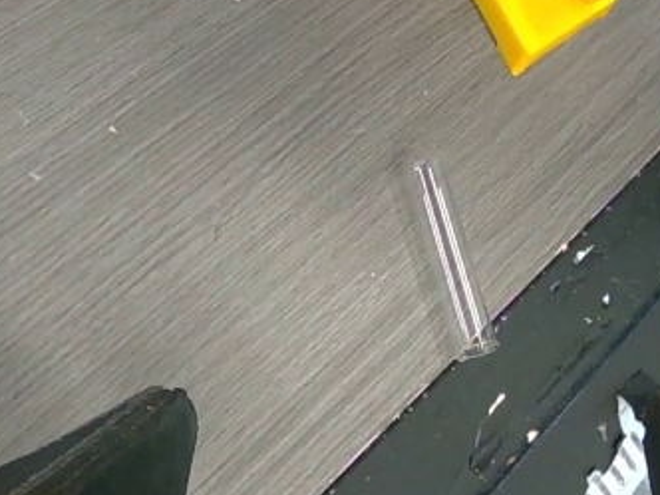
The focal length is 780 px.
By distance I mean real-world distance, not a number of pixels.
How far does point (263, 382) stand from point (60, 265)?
0.09 metres

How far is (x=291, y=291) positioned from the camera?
34.6 centimetres

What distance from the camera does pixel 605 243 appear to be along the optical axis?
16.17 inches

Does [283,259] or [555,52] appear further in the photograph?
[555,52]

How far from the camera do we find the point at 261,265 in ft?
1.12

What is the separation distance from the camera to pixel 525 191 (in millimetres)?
395

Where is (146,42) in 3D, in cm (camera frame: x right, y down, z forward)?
(-7.3, -8.2, 33.6)

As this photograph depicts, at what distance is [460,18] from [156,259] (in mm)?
190

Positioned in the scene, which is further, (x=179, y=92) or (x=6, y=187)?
(x=179, y=92)

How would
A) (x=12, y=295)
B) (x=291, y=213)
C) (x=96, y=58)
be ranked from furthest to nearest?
(x=291, y=213) > (x=96, y=58) > (x=12, y=295)

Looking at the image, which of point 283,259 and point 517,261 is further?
point 517,261

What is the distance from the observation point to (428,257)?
37.1cm

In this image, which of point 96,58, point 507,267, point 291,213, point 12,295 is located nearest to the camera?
point 12,295

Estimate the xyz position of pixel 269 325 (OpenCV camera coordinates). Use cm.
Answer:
(-2.5, 3.4, 34.1)

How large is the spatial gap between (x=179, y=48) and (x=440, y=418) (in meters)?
0.20

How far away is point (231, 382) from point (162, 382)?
0.092 ft

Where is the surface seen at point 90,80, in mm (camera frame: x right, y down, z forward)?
(-93, -65, 327)

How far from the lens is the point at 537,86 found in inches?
15.93

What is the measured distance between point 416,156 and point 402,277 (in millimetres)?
59

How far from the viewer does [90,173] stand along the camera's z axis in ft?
1.06

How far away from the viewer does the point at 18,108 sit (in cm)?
31.7

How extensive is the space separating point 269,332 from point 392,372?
0.06 meters

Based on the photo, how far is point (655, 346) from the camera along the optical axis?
1.356ft
